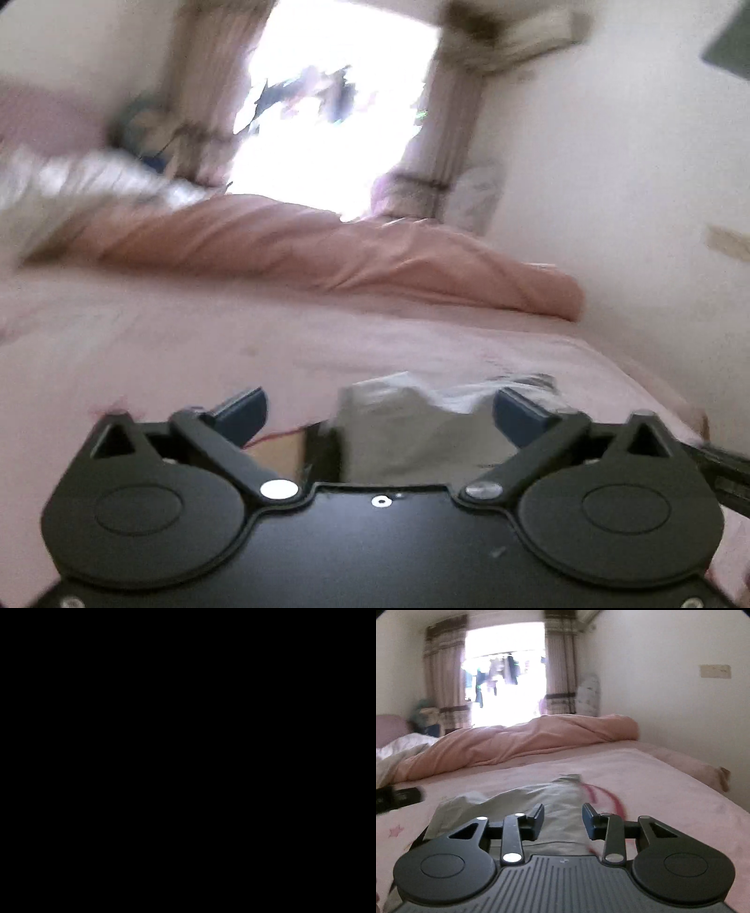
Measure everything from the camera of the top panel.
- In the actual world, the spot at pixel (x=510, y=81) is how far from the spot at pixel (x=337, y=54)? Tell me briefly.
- Somewhere around 1.44 m.
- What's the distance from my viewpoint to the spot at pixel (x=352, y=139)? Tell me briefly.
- 2.76 m or so.
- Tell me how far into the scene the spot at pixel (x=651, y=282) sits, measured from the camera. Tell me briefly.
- It's 1.13 m away.
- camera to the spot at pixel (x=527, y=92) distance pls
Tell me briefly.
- Approximately 1.97 m.
